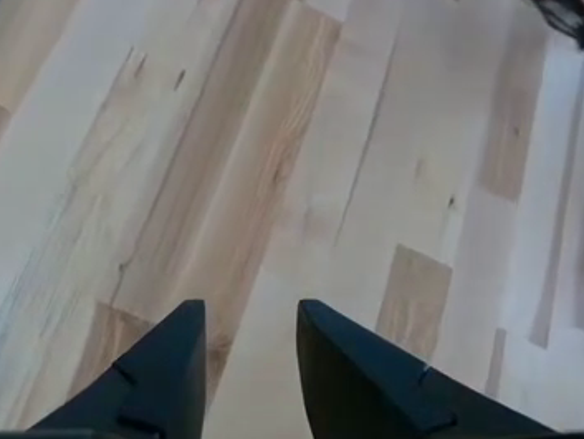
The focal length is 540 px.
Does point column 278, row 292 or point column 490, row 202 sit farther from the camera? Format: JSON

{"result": "point column 490, row 202"}

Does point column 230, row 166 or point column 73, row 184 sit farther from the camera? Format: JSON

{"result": "point column 230, row 166"}

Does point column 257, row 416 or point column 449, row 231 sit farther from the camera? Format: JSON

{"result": "point column 449, row 231"}

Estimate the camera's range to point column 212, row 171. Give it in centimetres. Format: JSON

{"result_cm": 34.5}

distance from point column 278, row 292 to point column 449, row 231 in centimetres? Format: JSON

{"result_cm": 14.3}

